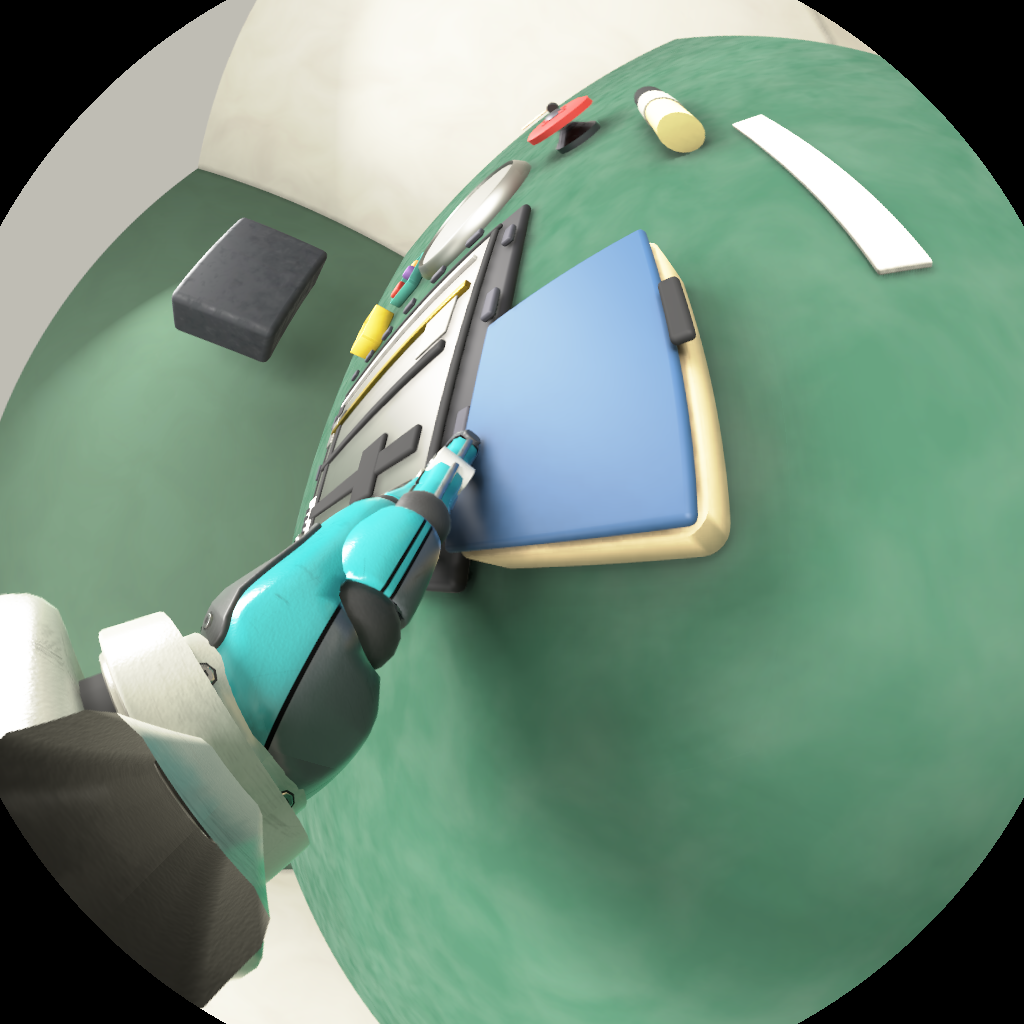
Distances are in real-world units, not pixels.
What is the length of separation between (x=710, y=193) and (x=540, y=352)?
0.12 m

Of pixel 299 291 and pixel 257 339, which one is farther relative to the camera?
pixel 299 291

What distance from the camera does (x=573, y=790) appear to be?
7.8 cm

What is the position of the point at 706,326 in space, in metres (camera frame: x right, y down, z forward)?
(0.061, -0.058, 0.089)

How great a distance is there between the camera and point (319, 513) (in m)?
0.38

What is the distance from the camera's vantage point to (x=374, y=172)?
3.940 feet

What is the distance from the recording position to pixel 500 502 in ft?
0.31

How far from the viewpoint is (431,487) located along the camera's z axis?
0.08 meters

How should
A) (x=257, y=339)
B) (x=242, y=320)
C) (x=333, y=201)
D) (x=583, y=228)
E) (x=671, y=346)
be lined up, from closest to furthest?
1. (x=671, y=346)
2. (x=583, y=228)
3. (x=242, y=320)
4. (x=257, y=339)
5. (x=333, y=201)

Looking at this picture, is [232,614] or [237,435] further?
[237,435]

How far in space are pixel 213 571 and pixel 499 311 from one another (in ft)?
4.89

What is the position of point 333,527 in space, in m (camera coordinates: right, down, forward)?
(-0.036, 0.003, 0.066)

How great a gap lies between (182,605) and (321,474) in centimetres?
116.9

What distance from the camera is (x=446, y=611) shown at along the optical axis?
14.9cm

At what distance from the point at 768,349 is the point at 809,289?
0.03m

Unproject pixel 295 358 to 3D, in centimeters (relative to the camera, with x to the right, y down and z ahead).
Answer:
(-103.2, -73.2, 135.6)

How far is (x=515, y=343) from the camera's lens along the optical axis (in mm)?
114

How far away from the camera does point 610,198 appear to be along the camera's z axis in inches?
5.85

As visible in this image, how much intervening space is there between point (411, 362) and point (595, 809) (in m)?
0.30

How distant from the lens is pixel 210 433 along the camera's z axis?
3.513 feet

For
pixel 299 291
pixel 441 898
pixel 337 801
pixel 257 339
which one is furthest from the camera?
pixel 299 291

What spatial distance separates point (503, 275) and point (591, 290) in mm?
138

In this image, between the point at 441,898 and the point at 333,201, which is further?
the point at 333,201
